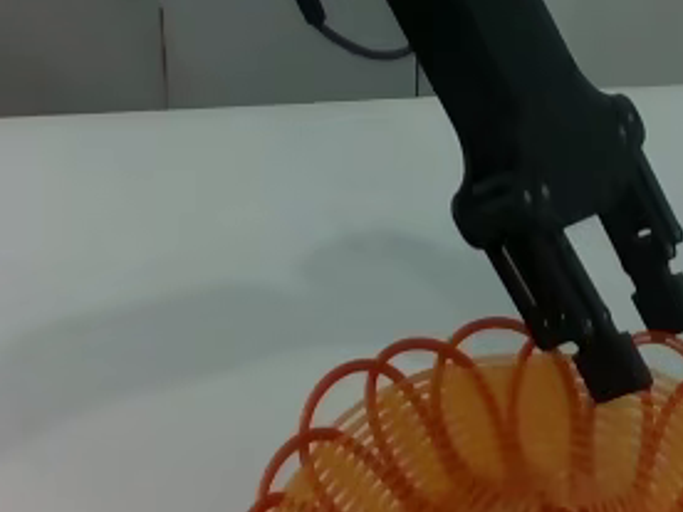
> How much is the distance from the point at column 194, row 174 to the point at column 426, row 166?
A: 0.081 m
B: 0.116 m
B: 0.116 m
> Would you say the point at column 268, row 251 sits under 0.4 m away from the camera?
A: Yes
B: No
B: No
> Estimate how far from the lens the point at column 194, row 174 is.
A: 0.376 m
B: 0.192 m
C: 1.443 m
D: 0.737 m
D: 0.737 m
> How far does the point at column 327, row 162 lie from the point of view of this shot?
A: 3.519 m
B: 1.632 m
C: 0.757 m
C: 0.757 m
> How far from the camera would you say the point at column 426, row 166 is?
A: 0.414 m
B: 0.227 m
C: 1.377 m
D: 0.755 m
D: 0.755 m
> How much farther than the point at column 68, row 453 is the point at column 82, row 243 from the camera?
A: 0.242 m
B: 0.140 m
B: 0.140 m
